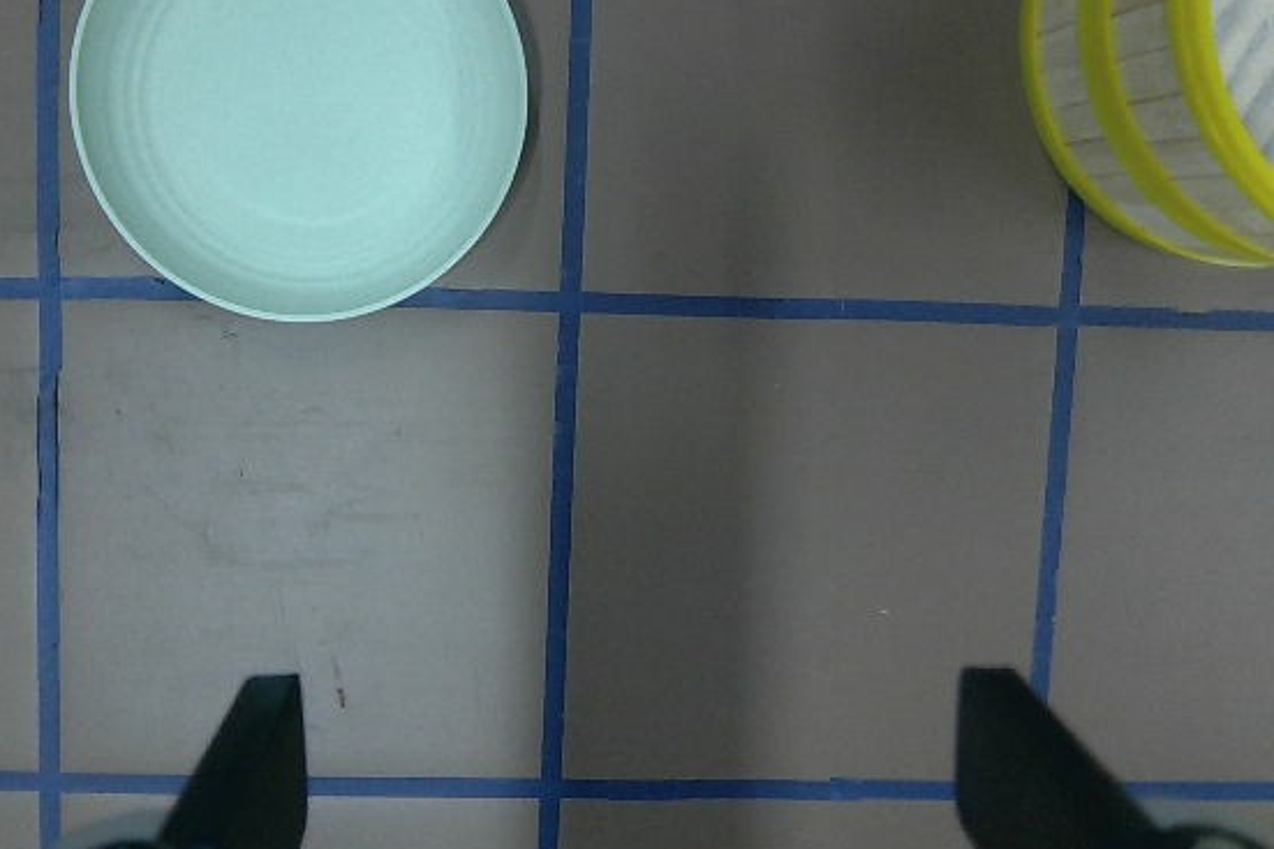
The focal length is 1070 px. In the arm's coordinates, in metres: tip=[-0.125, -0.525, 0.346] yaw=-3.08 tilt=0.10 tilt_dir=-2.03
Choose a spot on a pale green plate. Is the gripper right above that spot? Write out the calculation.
Pale green plate: pixel (297, 91)
Spot straight below the gripper: (536, 414)
Offset right in the picture ≈ -0.108 m
Offset up in the picture ≈ 0.152 m
Picture right, in the arm's axes = (cos(yaw), sin(yaw)) = (cos(-3.08), sin(-3.08)) = (-0.998, -0.062)
Picture up, in the arm's axes = (-sin(yaw), cos(yaw)) = (0.062, -0.998)
Move = offset right × picture right + offset up × picture up = -0.108 × (-0.998, -0.062) + 0.152 × (0.062, -0.998) = (0.117, -0.145) m
Goal = tip + move = (-0.125, -0.525) + (0.117, -0.145) = (-0.008, -0.670) m
Length of the move = √(0.117² + (-0.145)²) = 0.186 m
Lined up (within 0.02 m)? 0.186 ≥ 0.02, so no
